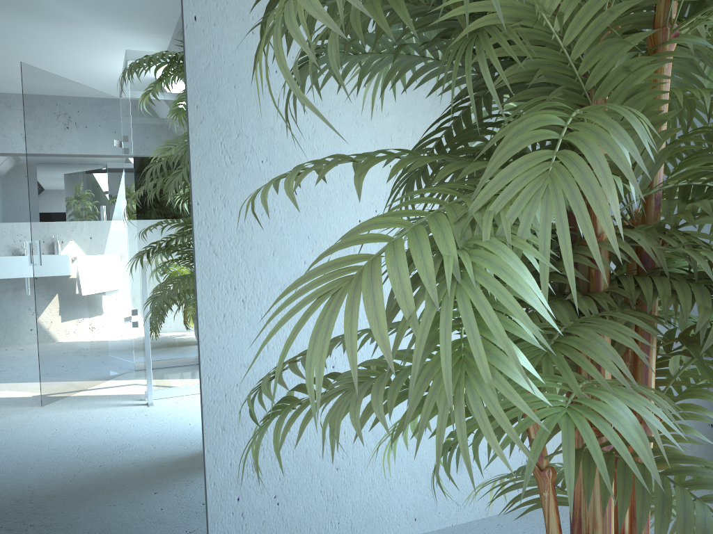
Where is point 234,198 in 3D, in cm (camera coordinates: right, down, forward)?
(-33, -19, 169)

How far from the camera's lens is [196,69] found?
1641 millimetres

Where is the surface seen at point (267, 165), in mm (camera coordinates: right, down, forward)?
(-248, -283, 1725)

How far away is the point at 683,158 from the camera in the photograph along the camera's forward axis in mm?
911

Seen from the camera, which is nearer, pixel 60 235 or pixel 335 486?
pixel 60 235

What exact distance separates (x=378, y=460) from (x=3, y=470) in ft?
3.31

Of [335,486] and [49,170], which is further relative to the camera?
[335,486]

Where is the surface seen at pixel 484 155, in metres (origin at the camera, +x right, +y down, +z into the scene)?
(0.20, -0.17, 0.95)

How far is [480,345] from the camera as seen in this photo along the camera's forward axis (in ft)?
1.57

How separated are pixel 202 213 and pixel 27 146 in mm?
445

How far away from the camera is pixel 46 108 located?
59.8 inches

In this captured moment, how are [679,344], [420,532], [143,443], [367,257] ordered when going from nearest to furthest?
[367,257] < [143,443] < [420,532] < [679,344]

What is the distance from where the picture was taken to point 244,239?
1704 mm

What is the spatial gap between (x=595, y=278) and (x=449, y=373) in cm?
38

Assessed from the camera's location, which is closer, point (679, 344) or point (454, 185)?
point (454, 185)

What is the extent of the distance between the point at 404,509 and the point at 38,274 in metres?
1.26

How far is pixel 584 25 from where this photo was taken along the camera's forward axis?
0.65 m

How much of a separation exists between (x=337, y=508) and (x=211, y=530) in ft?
1.22

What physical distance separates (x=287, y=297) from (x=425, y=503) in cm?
81

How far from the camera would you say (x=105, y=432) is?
1.59m

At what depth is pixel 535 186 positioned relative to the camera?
552mm

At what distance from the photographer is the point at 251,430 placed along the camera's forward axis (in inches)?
68.0

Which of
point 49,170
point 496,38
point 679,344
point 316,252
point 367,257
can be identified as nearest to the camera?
point 367,257
